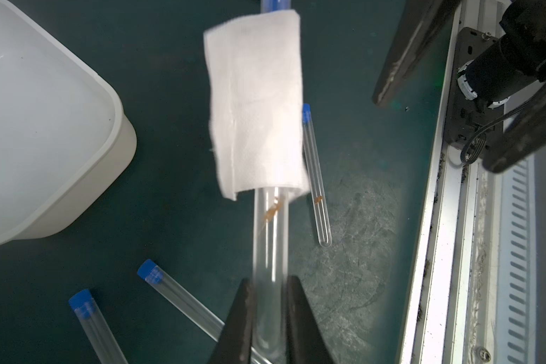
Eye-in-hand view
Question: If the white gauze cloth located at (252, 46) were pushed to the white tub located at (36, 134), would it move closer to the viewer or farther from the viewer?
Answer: Farther.

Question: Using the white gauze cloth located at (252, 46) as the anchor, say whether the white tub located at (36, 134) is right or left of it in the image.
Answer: Left.

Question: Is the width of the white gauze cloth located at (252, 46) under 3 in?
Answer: Yes.

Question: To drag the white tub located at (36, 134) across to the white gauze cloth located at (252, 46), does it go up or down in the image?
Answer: Up.

